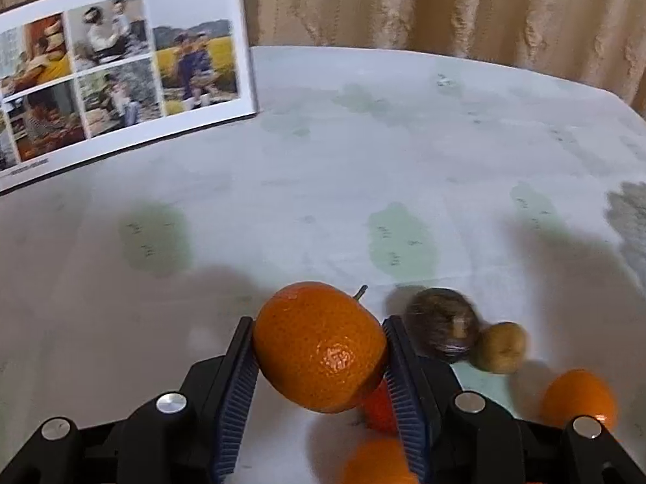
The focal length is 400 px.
| deeper object, the smooth orange fruit at pixel (319, 346) vs the photo collage card at pixel (56, 82) | the photo collage card |
